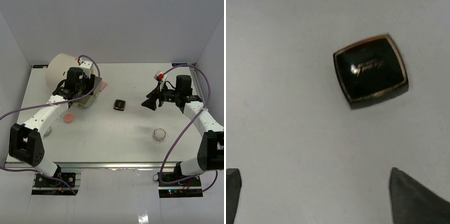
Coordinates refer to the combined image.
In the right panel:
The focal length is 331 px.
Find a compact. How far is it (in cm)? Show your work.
Pixel: (371, 70)
Endpoints: (339, 82), (402, 60)
Apparent size = √((402 - 339)² + (82 - 60)²) = 67 px
True size ≈ 6.5 cm
Distance from the camera = focal length × true size / apparent size = 331 × 6.5 / 67 = 32.1 cm
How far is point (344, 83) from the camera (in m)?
0.330
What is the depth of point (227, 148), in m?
0.359
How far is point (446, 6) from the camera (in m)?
0.351
